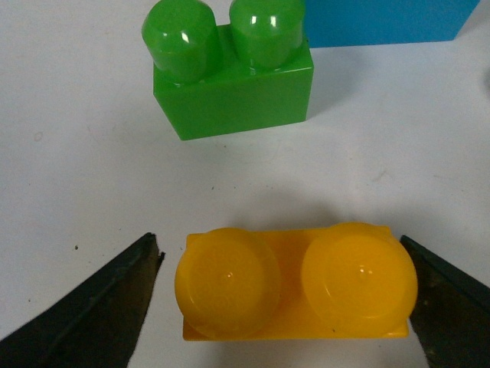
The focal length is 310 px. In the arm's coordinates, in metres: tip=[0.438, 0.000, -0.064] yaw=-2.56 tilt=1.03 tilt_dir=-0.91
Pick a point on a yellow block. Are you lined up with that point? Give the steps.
Yellow block: pixel (295, 284)
Going straight down, the gripper lands at: (274, 244)
Offset right in the picture ≈ 0.005 m
Offset up in the picture ≈ -0.015 m
Picture right, in the arm's axes = (cos(yaw), sin(yaw)) = (cos(-2.56), sin(-2.56)) = (-0.836, -0.549)
Picture up, in the arm's axes = (-sin(yaw), cos(yaw)) = (0.549, -0.836)
Move = offset right × picture right + offset up × picture up = 0.005 × (-0.836, -0.549) + (-0.015) × (0.549, -0.836) = (-0.012, 0.010) m
Goal = tip + move = (0.438, 0.000) + (-0.012, 0.010) = (0.426, 0.010) m
Distance to move = √((-0.012)² + 0.010²) = 0.016 m
Lined up (within 0.02 m)? 0.016 < 0.02, so yes
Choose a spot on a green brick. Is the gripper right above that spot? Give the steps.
Green brick: pixel (232, 73)
Going straight down, the gripper lands at: (274, 244)
Offset right in the picture ≈ -0.014 m
Offset up in the picture ≈ 0.059 m
Picture right, in the arm's axes = (cos(yaw), sin(yaw)) = (cos(-2.56), sin(-2.56)) = (-0.836, -0.549)
Picture up, in the arm's axes = (-sin(yaw), cos(yaw)) = (0.549, -0.836)
Move = offset right × picture right + offset up × picture up = -0.014 × (-0.836, -0.549) + 0.059 × (0.549, -0.836) = (0.044, -0.042) m
Goal = tip + move = (0.438, 0.000) + (0.044, -0.042) = (0.482, -0.042) m
Distance to move = √(0.044² + (-0.042)²) = 0.061 m
Lined up (within 0.02 m)? 0.061 ≥ 0.02, so no
